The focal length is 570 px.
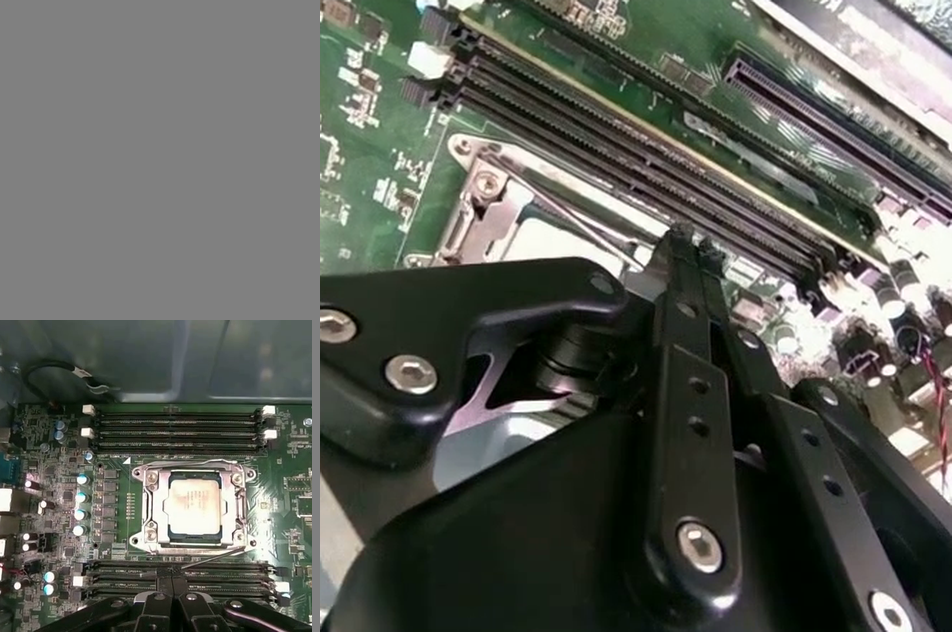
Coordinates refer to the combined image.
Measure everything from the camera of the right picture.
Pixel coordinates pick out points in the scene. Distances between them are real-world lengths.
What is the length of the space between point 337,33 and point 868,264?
176mm

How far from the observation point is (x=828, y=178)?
0.183 metres

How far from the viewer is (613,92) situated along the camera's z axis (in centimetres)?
14.3

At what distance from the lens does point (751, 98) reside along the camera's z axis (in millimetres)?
167

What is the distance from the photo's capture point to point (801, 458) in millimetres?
85

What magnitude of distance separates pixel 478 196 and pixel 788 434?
14.1 cm

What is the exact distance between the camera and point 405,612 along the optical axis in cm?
5.0

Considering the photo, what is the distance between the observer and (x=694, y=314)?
124 mm

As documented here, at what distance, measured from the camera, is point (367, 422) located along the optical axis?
0.067 metres

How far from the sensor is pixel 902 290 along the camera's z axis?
0.200 meters

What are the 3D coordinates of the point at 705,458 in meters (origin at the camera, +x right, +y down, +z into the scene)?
(0.009, 0.019, 0.076)

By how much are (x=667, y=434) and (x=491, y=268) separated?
45 millimetres

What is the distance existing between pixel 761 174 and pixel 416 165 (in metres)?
0.114

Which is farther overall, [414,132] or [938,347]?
[938,347]

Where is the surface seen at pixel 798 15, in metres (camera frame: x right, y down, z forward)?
(0.026, -0.049, 0.090)

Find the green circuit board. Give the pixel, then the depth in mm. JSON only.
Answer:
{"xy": [927, 261], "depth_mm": 201}

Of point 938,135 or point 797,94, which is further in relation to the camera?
point 797,94

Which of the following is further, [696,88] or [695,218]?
[695,218]
